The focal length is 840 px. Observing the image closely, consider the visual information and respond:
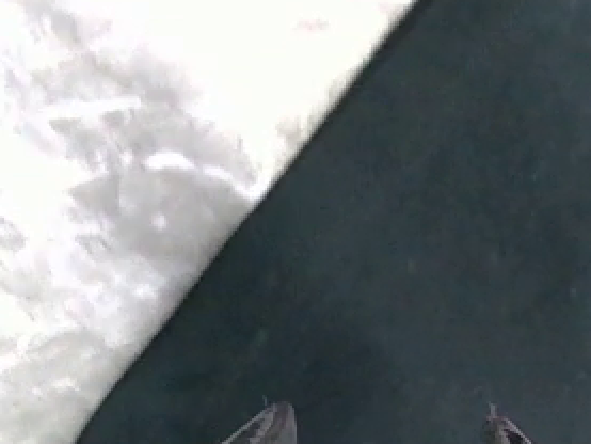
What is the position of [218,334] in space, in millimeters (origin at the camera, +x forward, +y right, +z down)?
(181, -16, 24)

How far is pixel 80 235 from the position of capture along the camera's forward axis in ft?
0.55

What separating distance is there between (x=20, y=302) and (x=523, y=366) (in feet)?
0.39

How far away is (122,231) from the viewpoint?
16.8 centimetres

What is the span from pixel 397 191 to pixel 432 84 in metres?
0.02

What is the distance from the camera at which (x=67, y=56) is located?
15.5 centimetres

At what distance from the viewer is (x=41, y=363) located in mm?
173

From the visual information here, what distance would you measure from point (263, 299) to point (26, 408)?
5.3cm

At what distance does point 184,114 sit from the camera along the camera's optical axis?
163 mm

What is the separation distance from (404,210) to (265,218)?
0.03m

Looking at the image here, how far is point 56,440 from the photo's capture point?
0.18 metres

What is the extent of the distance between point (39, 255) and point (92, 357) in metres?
0.02

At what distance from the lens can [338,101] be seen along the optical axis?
0.17m

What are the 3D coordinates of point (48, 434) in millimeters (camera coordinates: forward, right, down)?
(179, -51, 45)

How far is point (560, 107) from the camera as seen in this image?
0.18m

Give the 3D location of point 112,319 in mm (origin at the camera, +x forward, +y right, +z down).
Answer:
(174, -36, 20)

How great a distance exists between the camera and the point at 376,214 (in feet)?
0.59

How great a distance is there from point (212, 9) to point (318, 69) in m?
0.02
